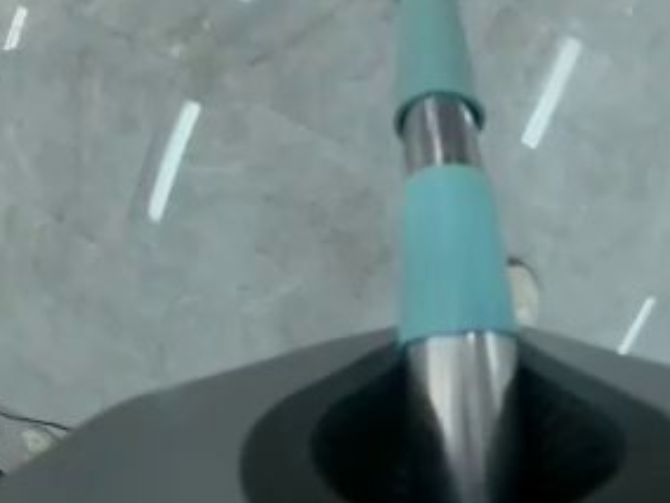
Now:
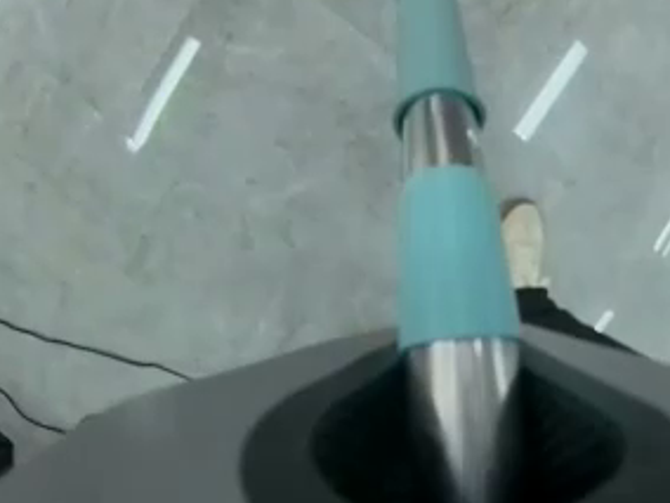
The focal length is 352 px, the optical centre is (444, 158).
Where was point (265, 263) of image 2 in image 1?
[273, 358]
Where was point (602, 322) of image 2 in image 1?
[619, 353]
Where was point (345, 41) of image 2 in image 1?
[301, 144]
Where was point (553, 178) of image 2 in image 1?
[540, 232]
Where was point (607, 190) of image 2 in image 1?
[601, 229]
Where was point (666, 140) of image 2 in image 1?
[659, 163]
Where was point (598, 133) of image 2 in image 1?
[581, 176]
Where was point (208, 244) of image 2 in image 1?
[218, 348]
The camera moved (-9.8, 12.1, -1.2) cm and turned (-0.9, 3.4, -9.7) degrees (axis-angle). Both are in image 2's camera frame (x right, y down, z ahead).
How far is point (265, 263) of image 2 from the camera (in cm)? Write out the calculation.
In image 1: (273, 358)
Lens distortion: too large to triangulate
Depth by eye ~ 57.6 cm
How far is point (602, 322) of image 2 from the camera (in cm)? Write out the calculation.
In image 1: (619, 353)
Lens distortion: too large to triangulate
Depth by eye ~ 80.2 cm
